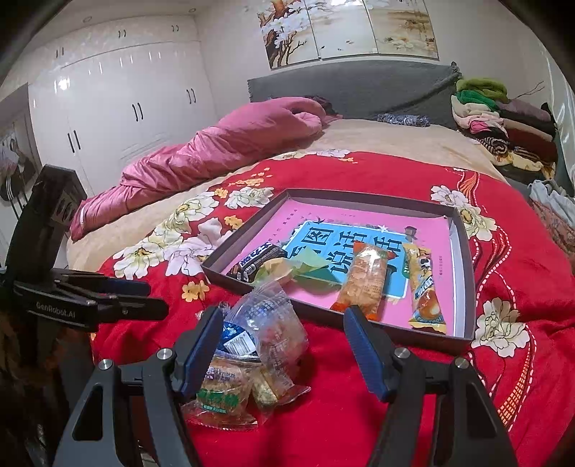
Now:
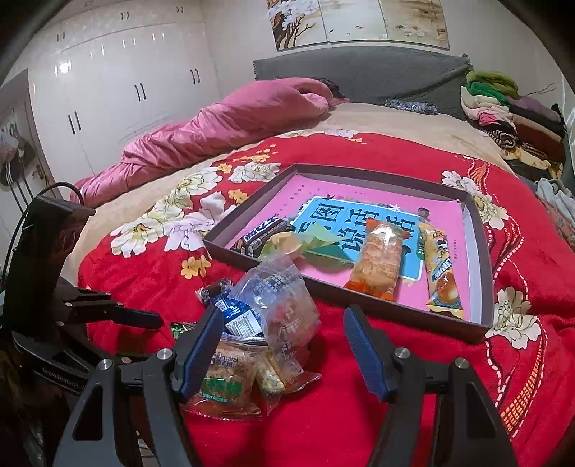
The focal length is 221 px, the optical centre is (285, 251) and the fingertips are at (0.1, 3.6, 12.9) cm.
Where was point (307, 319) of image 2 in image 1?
[295, 339]
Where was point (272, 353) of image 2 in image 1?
[266, 369]
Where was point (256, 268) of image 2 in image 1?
[249, 294]
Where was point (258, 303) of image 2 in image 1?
[250, 325]
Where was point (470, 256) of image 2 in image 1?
[456, 270]
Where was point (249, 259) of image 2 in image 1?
[244, 284]
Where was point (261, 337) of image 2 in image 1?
[255, 355]
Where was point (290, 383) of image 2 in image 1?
[282, 396]
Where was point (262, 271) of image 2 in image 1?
[254, 297]
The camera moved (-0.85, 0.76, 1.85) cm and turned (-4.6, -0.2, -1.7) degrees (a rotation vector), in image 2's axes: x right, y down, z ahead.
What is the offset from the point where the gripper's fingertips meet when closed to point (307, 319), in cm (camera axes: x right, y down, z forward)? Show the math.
Same point in image 1: (295, 339)
Lens distortion: small
With the camera's turn undone = (295, 339) rotated by (4.6, 0.2, 1.7) degrees = (293, 319)
Disparity in x = 293 - 307 = -14 px
Pixels from centre = 293 - 285 = 8 px
Depth = (focal length * move right - pixels from centre * move ahead) / disparity = (221 * (-0.85) - 8 * 1.85) / (-14) = (-187.85 - 14.8) / (-14) = -202.65 / (-14) = 14.5 cm
Right of the camera ≈ 1.5 cm
Down from the camera ≈ 4.7 cm
From the fingertips = (right, down, depth) - fingertips = (1.5, 4.7, 14.5) - (0.1, 3.6, 12.9) = (1.4, 1.1, 1.6) cm
Between the fingers? maybe
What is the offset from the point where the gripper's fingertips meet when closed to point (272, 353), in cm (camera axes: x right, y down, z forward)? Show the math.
Same point in image 1: (266, 369)
Lens distortion: too large to triangulate
Depth ≈ 14.5 cm
Right of the camera ≈ -0.9 cm
Down from the camera ≈ 7.3 cm
From the fingertips = (right, down, depth) - fingertips = (-0.9, 7.3, 14.5) - (0.1, 3.6, 12.9) = (-1.0, 3.7, 1.6) cm
Between the fingers? no
